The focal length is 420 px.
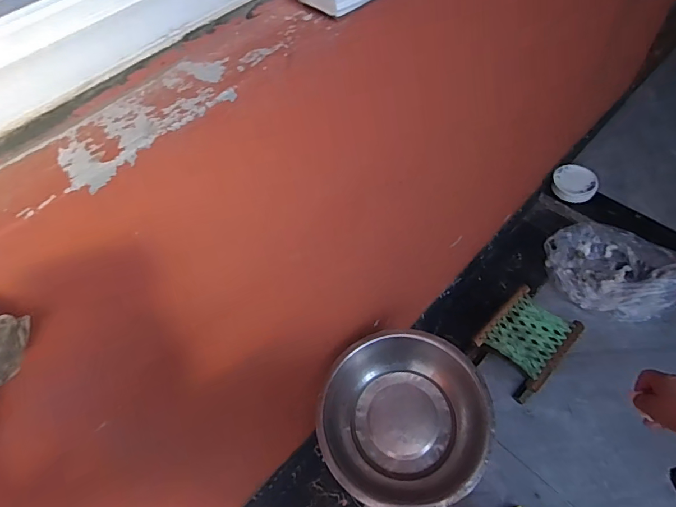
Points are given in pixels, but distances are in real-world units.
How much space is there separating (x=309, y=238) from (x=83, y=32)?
3.129 ft

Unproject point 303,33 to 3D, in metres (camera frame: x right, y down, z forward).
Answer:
(-0.036, -0.237, 0.457)

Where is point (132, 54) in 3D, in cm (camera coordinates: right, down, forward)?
(-19.9, -19.3, 41.8)

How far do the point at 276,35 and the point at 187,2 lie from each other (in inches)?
3.60

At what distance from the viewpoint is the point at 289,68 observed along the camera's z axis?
447 mm

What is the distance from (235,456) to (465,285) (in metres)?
0.939

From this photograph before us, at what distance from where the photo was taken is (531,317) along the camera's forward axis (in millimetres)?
1299

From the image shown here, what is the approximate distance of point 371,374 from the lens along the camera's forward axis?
93.6 centimetres

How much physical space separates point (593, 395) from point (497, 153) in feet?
2.854

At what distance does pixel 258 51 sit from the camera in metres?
0.448

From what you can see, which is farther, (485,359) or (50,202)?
(485,359)

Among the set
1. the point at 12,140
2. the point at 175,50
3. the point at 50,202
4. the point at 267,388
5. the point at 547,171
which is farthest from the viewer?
the point at 547,171

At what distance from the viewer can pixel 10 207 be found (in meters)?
0.353

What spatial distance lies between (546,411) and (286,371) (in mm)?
810

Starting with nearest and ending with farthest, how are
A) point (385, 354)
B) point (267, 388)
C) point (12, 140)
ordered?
point (12, 140), point (385, 354), point (267, 388)

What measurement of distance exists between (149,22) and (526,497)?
4.554 feet

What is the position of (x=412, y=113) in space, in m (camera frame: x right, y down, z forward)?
(0.267, -0.495, 1.478)

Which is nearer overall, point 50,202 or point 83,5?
point 50,202

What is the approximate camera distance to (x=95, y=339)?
0.461 meters

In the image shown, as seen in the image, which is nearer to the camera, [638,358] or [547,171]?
[638,358]

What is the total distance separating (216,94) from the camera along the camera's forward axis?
411 millimetres

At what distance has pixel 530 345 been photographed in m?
1.249

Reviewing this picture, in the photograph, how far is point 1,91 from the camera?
0.377m
